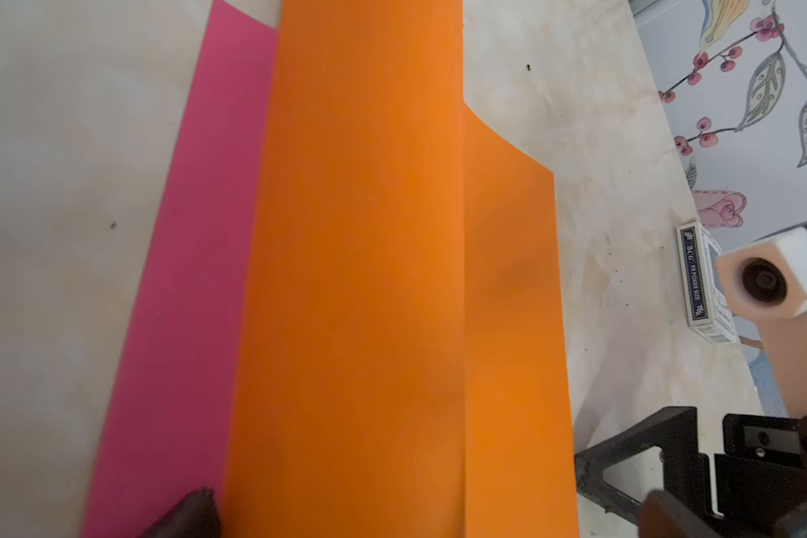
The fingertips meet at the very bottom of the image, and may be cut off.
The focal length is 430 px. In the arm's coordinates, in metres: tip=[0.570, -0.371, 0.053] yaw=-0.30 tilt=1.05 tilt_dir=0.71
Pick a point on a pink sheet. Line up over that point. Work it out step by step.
Pink sheet: at (179, 298)
Going straight down, the gripper lands at: (430, 517)
Offset right in the image: about -0.050 m
Offset up in the image: about 0.045 m
Image right, in the arm's axes = (cos(yaw), sin(yaw)) = (cos(-0.30), sin(-0.30)) = (0.955, -0.296)
Image up, in the arm's axes = (-sin(yaw), cos(yaw)) = (0.296, 0.955)
Move = offset right * image right + offset up * image up = -0.050 * (0.955, -0.296) + 0.045 * (0.296, 0.955) = (-0.034, 0.058) m
Target = tip + move = (0.570, -0.371) + (-0.034, 0.058) = (0.536, -0.313) m
Distance to move = sqrt((-0.034)^2 + 0.058^2) = 0.067 m
Lined up before the move (within 0.02 m)? 0.067 >= 0.02, so no
